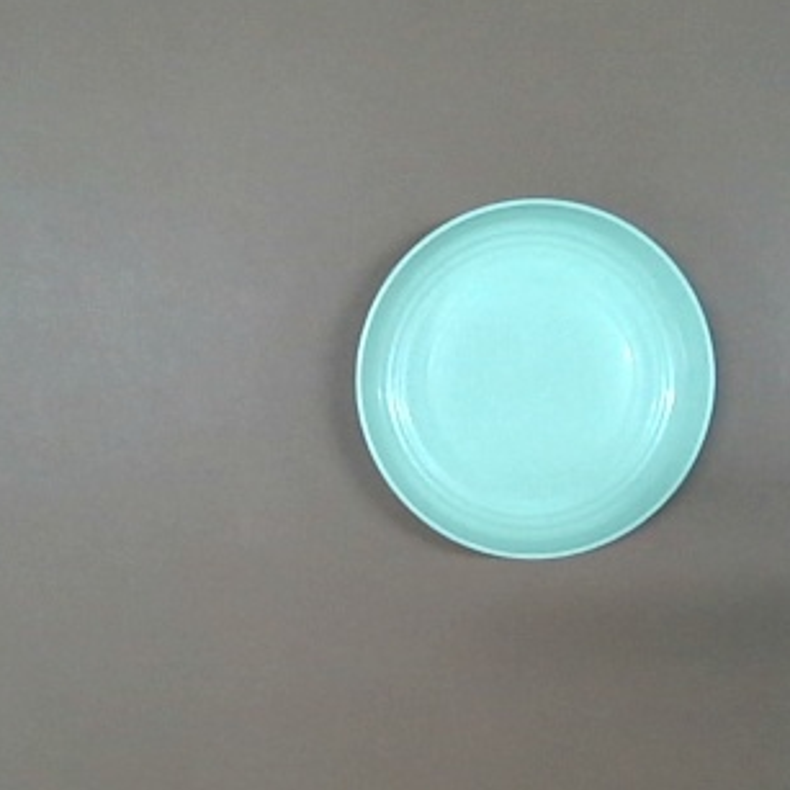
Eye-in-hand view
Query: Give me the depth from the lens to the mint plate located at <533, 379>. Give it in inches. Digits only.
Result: 22.7
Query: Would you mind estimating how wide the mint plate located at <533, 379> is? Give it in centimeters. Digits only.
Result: 20.1
